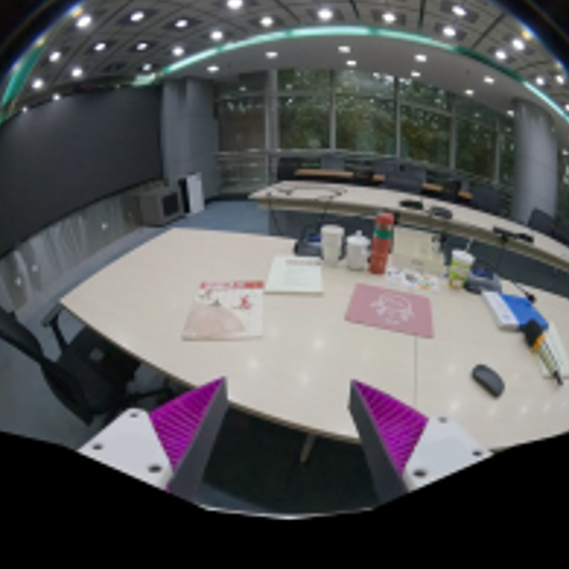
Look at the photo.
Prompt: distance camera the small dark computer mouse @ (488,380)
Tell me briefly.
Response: 41.8 centimetres or so.

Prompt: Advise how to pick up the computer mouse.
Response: grip it gently by its sides

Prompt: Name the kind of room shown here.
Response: a conference or meeting room

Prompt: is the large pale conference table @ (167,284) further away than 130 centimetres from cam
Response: No

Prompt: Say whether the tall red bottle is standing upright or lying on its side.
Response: standing upright

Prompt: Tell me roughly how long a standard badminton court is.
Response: A standard badminton court is about 13.4 metres long.

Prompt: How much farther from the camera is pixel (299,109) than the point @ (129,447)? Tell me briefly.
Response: By about 429.2 centimetres.

